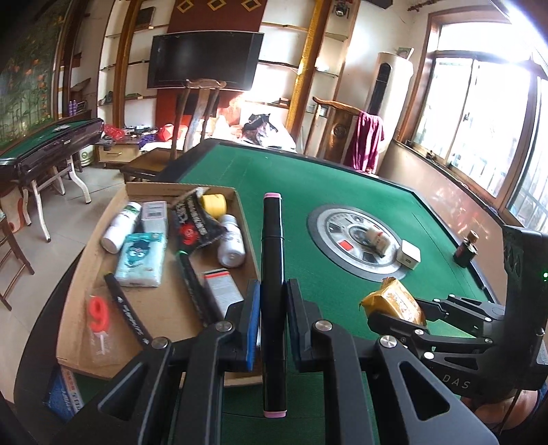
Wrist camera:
Question: Give a pixel on a cardboard box, and its distance along the optical axis in cm.
Answer: [164, 301], 20 cm

Question: Is the point at [409, 115] less than 100 cm out from the lens?
Answer: nope

